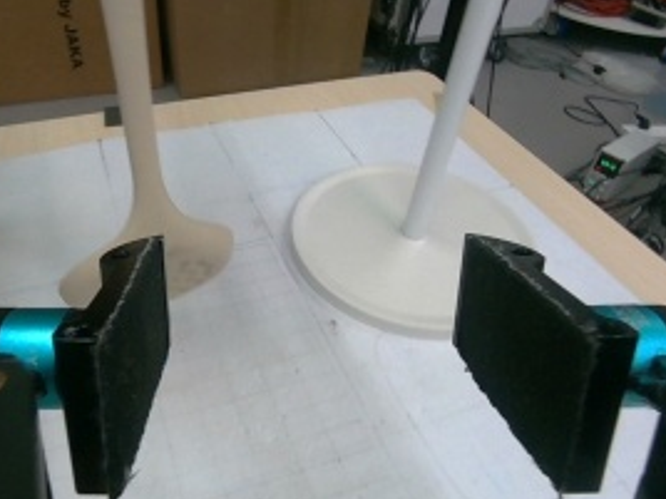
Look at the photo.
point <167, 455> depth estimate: 31.0 cm
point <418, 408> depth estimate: 36.0 cm
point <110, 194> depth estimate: 49.0 cm
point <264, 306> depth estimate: 40.9 cm
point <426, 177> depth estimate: 43.3 cm
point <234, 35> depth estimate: 198.3 cm
